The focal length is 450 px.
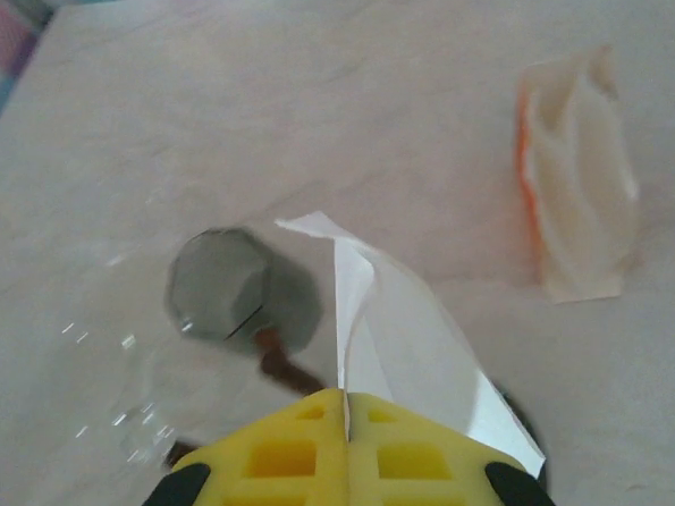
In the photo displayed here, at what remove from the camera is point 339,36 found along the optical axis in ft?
1.587

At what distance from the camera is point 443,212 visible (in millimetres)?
380

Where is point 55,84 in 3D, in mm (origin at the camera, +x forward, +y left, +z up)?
(619, 397, 237)

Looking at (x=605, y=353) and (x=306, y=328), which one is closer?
(x=605, y=353)

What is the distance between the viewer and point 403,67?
1.455 ft

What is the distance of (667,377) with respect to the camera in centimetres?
29.2

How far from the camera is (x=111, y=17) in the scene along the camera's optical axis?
0.633m

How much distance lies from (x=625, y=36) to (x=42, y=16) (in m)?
0.822

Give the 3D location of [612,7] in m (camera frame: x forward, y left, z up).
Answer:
(0.395, -0.248, 0.222)

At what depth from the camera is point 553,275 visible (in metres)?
0.315

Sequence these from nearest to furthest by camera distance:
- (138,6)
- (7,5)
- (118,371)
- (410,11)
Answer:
1. (118,371)
2. (410,11)
3. (138,6)
4. (7,5)

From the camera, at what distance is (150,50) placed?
22.77 inches

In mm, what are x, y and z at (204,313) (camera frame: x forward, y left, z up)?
(307, 91, -42)

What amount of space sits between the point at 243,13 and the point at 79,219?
0.318m

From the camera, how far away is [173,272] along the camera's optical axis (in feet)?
1.076

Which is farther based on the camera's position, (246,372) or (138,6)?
(138,6)

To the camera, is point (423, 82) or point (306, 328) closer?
point (306, 328)

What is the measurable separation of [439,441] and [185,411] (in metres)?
0.371

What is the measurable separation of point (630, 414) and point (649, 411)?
1.2cm

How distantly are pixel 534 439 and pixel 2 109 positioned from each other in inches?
33.59

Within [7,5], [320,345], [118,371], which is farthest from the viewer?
[7,5]

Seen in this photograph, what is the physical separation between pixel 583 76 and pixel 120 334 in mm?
444

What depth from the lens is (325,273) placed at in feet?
1.295
